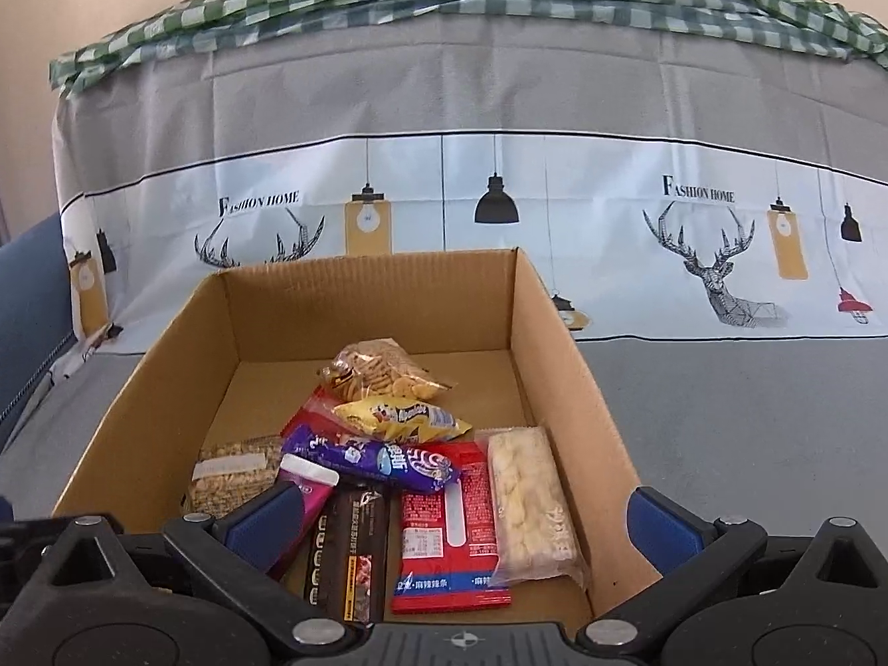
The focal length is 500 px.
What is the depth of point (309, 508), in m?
0.276
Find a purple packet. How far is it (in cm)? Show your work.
Position in the image: (417, 470)
Edges: (286, 437), (453, 479)
Size in pixels = √((453 - 286)² + (479 - 437)²) = 172 px
Real size ≈ 11.3 cm
Depth = focal length × real size / size in pixels = 500 × 11.3 / 172 = 32.8 cm
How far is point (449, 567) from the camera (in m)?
0.267
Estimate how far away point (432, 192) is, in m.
0.617
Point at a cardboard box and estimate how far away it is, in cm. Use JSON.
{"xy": [236, 361], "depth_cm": 44.8}
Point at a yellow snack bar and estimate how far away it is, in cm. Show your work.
Position in the image: (388, 419)
Edges: (400, 442), (405, 398)
Size in pixels = √((405 - 400)² + (442 - 398)²) = 44 px
Real size ≈ 2.9 cm
Depth = focal length × real size / size in pixels = 500 × 2.9 / 44 = 33.0 cm
